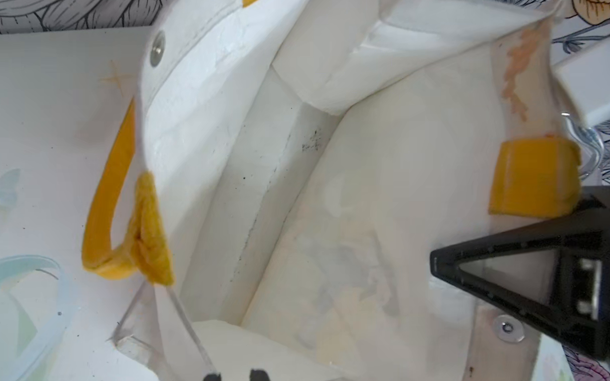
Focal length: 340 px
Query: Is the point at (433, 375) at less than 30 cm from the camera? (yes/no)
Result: Yes.
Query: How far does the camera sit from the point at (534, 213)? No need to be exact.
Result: 22 cm.
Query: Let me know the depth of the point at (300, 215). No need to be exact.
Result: 31 cm.
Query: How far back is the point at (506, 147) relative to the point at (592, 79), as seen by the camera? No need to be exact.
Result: 3 cm.
